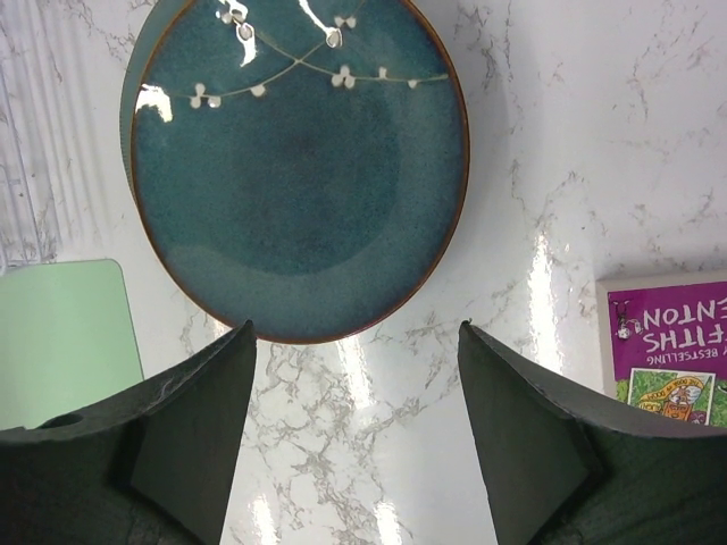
how far r the fingers from the teal-grey plate at (297, 141)
Answer in a sentence.
The separation between the fingertips and the teal-grey plate at (297, 141) measures 6.4 in.
Would the gripper still be short of the purple book at (662, 323) after advancing 2.2 in in the direction it points?
No
Please report the left/right offset of the purple book at (662, 323) from the gripper. Answer in a sentence.
The left/right gap between the gripper fingers and the purple book at (662, 323) measures 6.1 in to the right.
